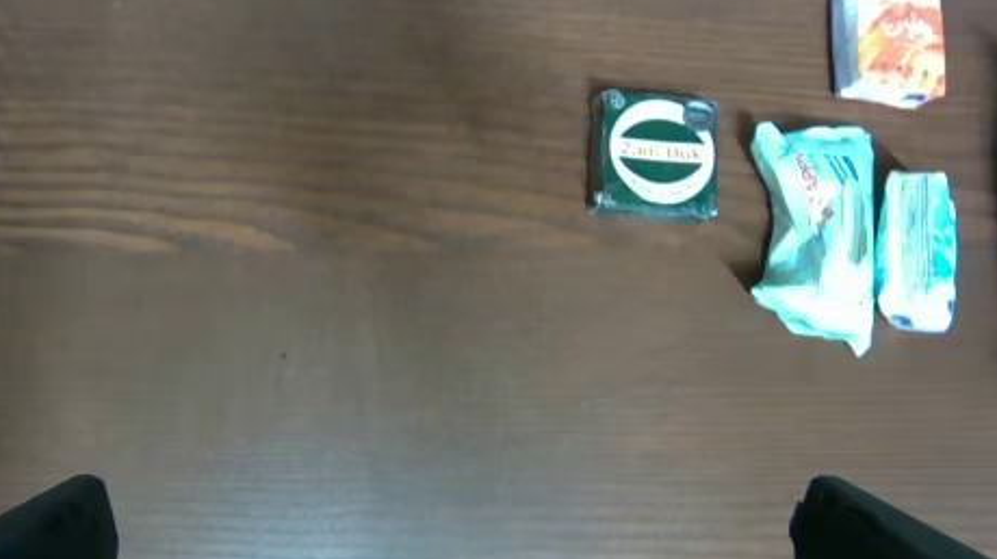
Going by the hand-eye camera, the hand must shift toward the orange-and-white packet up.
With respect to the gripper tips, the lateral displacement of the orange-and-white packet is two hundred forty-eight millimetres to the right.
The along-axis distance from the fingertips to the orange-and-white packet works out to three hundred fifty millimetres.
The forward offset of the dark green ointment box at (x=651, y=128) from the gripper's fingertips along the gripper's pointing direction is two hundred ninety-four millimetres.
